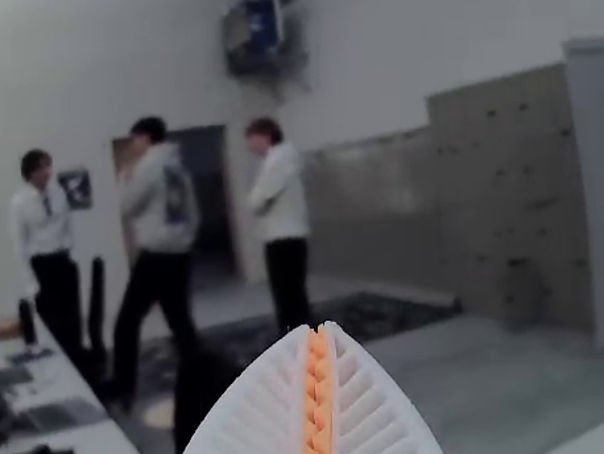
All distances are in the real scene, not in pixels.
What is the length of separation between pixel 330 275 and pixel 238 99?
199.5 cm

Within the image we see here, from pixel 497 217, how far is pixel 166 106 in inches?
123.77

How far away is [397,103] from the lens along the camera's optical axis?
609.1 cm

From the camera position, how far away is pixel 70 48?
5.753 meters

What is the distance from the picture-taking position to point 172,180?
3.932 metres

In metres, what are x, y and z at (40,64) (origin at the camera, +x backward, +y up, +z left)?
(-5.546, 1.342, 2.163)

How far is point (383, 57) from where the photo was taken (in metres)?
6.170

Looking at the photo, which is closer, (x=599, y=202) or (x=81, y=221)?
(x=599, y=202)

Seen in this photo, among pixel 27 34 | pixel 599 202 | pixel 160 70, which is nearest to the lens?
pixel 599 202

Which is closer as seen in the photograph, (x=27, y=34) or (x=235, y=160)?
(x=27, y=34)

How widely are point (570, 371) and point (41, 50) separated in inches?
183.45

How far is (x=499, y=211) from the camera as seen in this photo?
16.537 ft

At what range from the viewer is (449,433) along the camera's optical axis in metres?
3.238

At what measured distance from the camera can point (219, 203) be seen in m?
7.063

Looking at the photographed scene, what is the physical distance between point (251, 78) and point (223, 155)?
0.920 meters

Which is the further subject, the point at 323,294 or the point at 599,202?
the point at 323,294

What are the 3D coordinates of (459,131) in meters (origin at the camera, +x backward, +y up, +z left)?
(-5.321, 0.713, -1.175)

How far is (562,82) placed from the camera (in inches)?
164.89

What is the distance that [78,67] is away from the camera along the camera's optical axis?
5815 mm

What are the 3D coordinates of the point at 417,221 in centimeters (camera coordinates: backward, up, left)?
(-602.9, 4.9, -95.7)

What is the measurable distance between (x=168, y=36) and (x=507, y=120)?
335.0cm

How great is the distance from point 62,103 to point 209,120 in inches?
62.71

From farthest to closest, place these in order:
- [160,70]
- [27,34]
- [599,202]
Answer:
1. [160,70]
2. [27,34]
3. [599,202]
